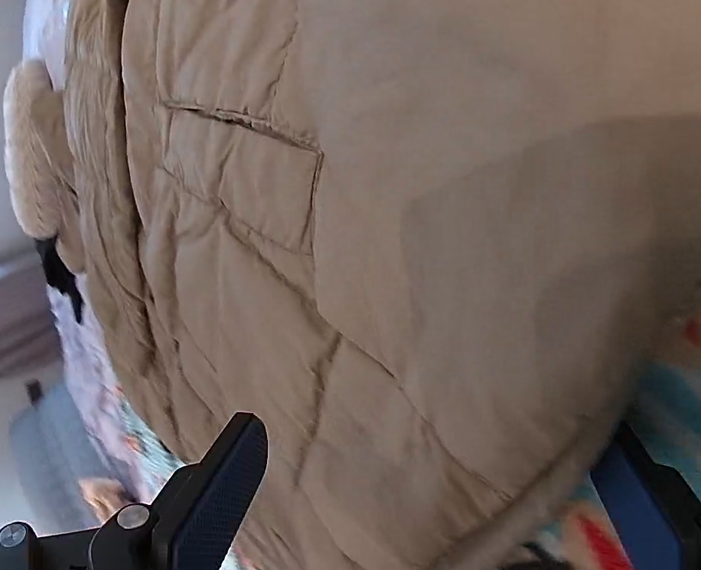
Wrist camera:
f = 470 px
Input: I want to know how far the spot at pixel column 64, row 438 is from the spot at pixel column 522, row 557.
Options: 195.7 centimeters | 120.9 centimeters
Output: 195.7 centimeters
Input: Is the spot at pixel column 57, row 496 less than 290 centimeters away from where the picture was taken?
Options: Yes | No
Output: Yes
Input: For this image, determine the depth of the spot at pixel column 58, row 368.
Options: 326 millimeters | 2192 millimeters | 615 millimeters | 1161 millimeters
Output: 2192 millimeters
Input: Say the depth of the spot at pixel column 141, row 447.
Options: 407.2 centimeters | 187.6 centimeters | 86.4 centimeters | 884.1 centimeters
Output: 86.4 centimeters
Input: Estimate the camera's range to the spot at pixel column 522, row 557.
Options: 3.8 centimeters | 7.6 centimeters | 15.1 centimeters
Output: 15.1 centimeters
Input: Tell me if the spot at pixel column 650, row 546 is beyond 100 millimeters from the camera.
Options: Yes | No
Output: No
